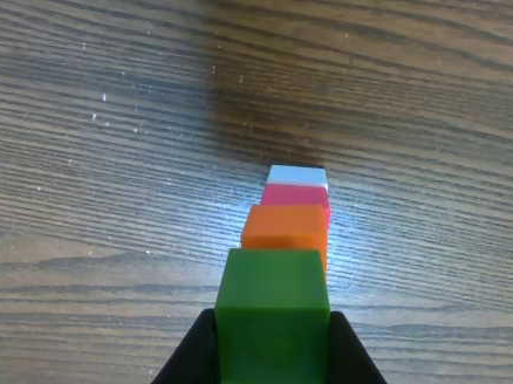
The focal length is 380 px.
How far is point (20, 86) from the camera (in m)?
0.179
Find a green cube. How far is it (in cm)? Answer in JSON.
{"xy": [272, 310], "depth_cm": 8.5}
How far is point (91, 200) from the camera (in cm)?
19.7
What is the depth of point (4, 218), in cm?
20.4
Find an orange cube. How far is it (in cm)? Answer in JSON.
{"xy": [282, 226], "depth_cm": 12.0}
